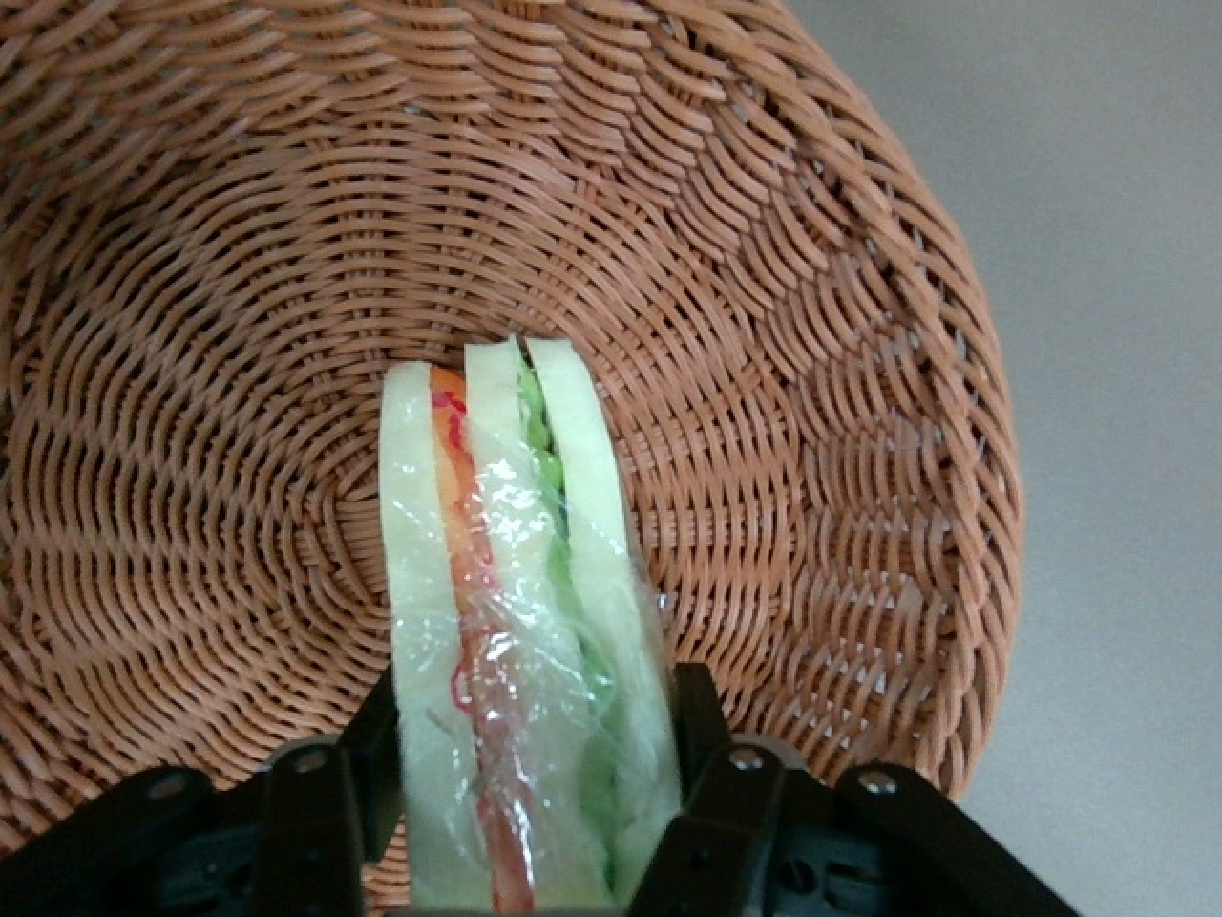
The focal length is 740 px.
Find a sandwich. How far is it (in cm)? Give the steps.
Location: (516, 574)
Opposite edges: (391, 638), (658, 616)
Span in the image = √((658 - 391)² + (638 - 616)²) = 268 px
True span ≈ 5.1 cm
Distance = focal length · true span / span in the image = 740 · 5.1 / 268 = 14.1 cm
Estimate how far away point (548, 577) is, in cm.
14.3
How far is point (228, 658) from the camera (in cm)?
20.1
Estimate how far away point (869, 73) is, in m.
0.207
